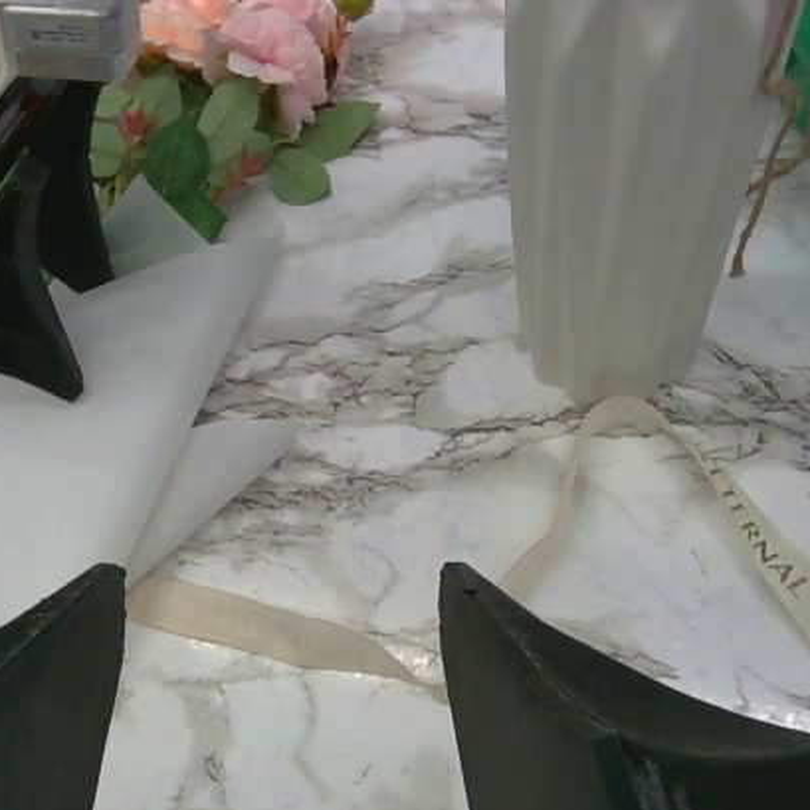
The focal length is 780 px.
1. State whether the vase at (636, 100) appears to the left or right of the gripper in the photo.
Right.
2. In terms of the image's left and right, which way does the leaf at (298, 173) go to reach the vase?
Right.
3. Which is it for the leaf to reach the vase: farther from the camera, or closer to it?
Closer.
